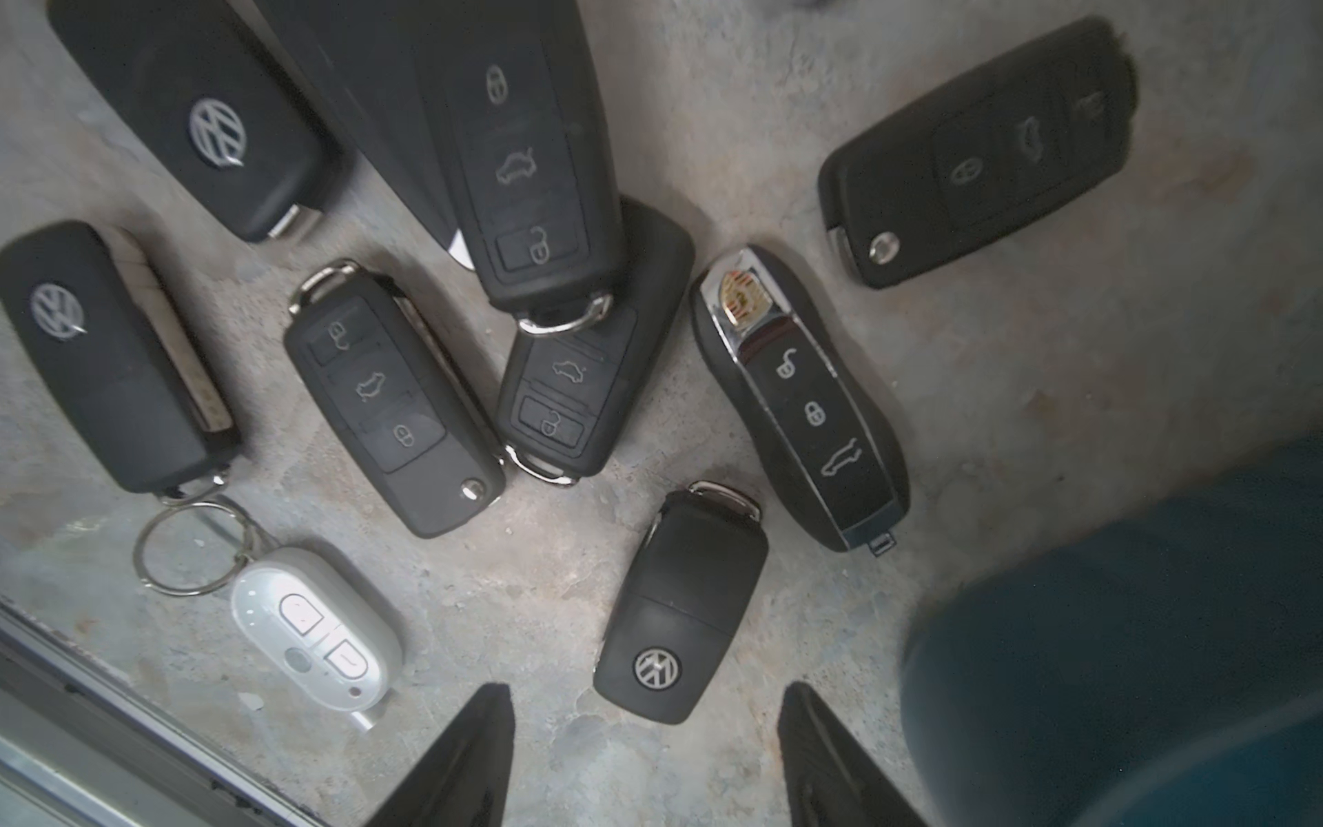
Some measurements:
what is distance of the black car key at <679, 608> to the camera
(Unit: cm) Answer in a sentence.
The black car key at <679, 608> has a depth from the camera of 13.0 cm.
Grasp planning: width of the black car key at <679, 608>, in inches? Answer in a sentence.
The black car key at <679, 608> measures 1.4 in across.
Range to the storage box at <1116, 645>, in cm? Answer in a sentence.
The camera sees the storage box at <1116, 645> at a depth of 9.9 cm.
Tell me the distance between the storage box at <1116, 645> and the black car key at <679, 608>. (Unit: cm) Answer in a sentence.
As the crow flies, the storage box at <1116, 645> to the black car key at <679, 608> is 9.7 cm.
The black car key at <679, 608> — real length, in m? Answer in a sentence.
The length of the black car key at <679, 608> is about 0.069 m.
